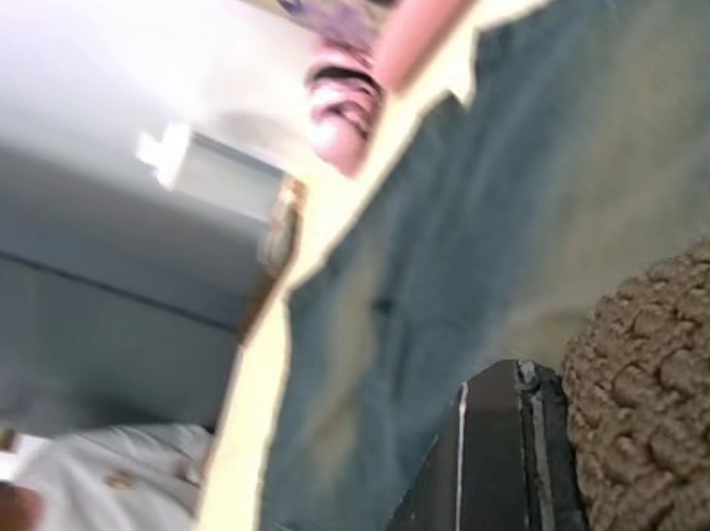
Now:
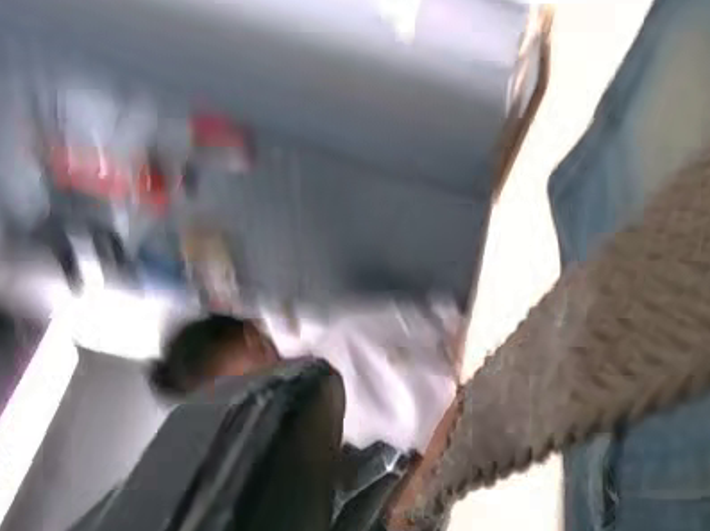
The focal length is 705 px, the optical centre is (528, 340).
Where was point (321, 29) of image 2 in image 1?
[73, 165]
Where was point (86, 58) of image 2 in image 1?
out of view
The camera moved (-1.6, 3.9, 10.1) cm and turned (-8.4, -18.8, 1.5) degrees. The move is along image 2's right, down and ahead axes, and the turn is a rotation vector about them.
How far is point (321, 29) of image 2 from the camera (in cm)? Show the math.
In image 1: (73, 165)
Lens distortion: small
With the camera's turn undone = (73, 165) rotated by (8.4, 18.8, -1.5) degrees = (335, 91)
Parallax in y = 91 − 29 = 62 px
Pixels from centre = 91 − 340 = -249 px
Depth = (focal length × move down − pixels from centre × move ahead) / parallax = (705 × 3.9 − (-249) × 10.1) / 62 = (2749.5 − (-2514.9)) / 62 = 5264.4 / 62 = 84.9 cm
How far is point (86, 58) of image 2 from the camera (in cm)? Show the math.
In image 1: out of view, so can't triangulate
Depth ≈ 91.6 cm
